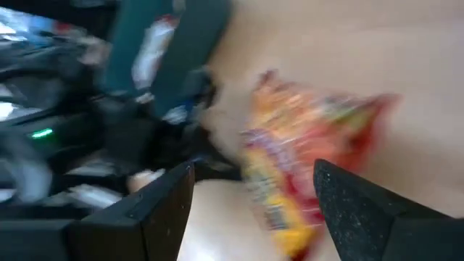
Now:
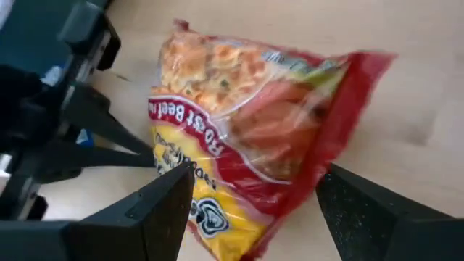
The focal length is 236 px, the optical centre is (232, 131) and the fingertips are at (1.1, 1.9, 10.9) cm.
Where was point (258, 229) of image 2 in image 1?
[309, 230]
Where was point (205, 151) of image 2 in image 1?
[277, 169]
